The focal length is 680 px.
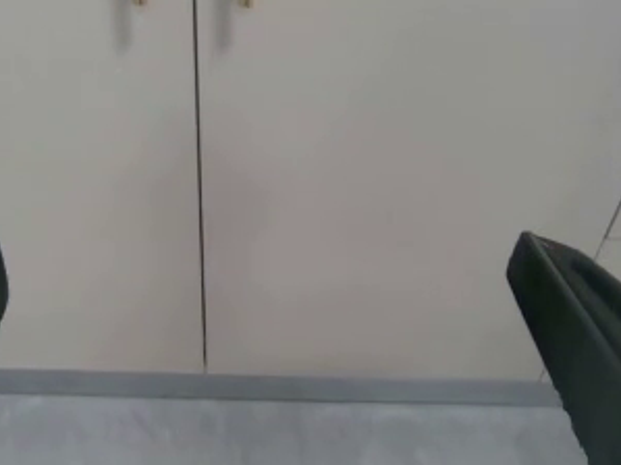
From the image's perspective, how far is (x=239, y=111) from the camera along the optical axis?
577 millimetres

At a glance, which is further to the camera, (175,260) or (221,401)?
(221,401)

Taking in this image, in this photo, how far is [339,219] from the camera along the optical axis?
66.3cm

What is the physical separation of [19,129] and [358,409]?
0.571 m

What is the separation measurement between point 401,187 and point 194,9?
0.817ft

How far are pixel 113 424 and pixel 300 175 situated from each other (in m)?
0.452

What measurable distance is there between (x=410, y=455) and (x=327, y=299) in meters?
0.268

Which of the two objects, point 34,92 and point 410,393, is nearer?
point 34,92

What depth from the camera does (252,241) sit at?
672 millimetres

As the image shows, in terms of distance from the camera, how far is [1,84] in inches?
21.03

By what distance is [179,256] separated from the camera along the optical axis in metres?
0.674

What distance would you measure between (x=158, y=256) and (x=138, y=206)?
0.066m

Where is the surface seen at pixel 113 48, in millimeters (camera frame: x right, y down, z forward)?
(-157, -146, 530)

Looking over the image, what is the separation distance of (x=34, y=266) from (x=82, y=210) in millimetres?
93

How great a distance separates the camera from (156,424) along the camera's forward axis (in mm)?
856

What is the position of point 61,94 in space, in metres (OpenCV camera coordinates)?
(-0.208, -0.116, 0.548)

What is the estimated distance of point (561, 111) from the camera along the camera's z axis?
2.005ft

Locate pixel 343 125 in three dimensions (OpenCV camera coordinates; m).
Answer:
(0.026, -0.091, 0.597)

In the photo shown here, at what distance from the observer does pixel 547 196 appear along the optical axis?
0.670 m

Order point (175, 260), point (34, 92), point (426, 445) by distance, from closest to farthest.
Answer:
point (34, 92)
point (175, 260)
point (426, 445)

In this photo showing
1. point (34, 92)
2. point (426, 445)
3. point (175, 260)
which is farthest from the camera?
point (426, 445)

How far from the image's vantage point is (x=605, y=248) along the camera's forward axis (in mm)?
721
